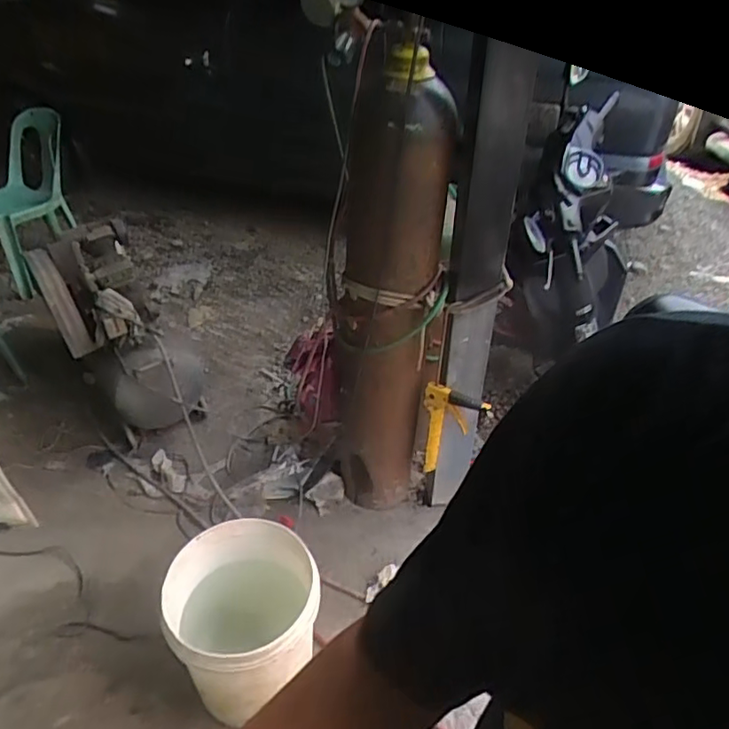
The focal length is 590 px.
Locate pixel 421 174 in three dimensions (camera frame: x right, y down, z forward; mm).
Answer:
(118, -392, 1218)

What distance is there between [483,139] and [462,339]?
0.497m

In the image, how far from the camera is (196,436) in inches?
80.73

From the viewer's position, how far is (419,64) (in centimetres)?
112.0

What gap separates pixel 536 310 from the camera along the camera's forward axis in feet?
6.020

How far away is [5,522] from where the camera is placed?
4.369ft

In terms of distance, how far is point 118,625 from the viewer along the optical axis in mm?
1522

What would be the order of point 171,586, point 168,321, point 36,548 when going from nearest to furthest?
1. point 171,586
2. point 36,548
3. point 168,321

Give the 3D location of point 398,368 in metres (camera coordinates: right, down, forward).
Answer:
(0.085, 0.010, 1.473)

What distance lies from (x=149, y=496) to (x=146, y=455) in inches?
7.48

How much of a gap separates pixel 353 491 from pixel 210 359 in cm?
105.7

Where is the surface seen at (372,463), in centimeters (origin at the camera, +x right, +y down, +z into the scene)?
(2.4, 28.8, 171.9)

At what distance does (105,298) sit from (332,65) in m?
1.002

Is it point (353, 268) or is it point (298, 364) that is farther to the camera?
point (298, 364)

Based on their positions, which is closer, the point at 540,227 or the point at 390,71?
the point at 390,71

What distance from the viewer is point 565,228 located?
5.060 feet

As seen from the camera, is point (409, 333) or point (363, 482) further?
point (363, 482)

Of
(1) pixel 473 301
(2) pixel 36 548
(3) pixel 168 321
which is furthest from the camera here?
(3) pixel 168 321

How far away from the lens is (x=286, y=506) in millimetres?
1817

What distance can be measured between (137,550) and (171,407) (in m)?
0.492

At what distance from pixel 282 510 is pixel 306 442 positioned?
0.245m

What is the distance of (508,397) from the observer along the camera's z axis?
7.885 feet

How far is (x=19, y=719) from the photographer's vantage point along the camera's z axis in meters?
1.330
